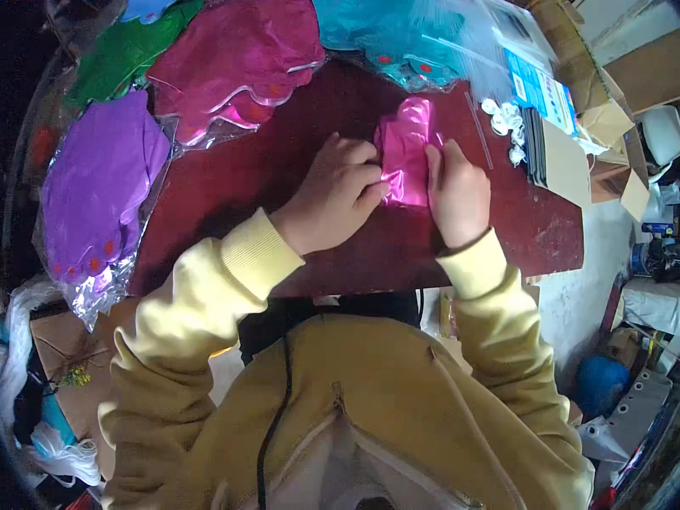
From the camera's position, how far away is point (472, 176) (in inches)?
8.66

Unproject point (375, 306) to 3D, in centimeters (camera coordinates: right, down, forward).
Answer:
(4.3, 6.4, 31.8)

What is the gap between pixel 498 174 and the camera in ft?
0.97

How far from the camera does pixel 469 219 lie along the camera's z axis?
0.23 meters

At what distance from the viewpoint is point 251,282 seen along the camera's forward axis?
0.672 ft

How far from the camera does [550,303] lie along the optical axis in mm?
994

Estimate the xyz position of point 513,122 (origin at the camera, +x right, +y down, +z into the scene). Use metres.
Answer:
(0.250, -0.194, 0.280)

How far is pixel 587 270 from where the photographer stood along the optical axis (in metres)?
1.02

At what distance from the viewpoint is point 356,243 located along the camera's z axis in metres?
0.30

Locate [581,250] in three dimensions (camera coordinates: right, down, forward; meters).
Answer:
(0.439, -0.007, 0.324)

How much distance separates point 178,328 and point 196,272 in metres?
0.05

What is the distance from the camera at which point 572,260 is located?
0.32 meters

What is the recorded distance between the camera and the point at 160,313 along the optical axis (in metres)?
0.17
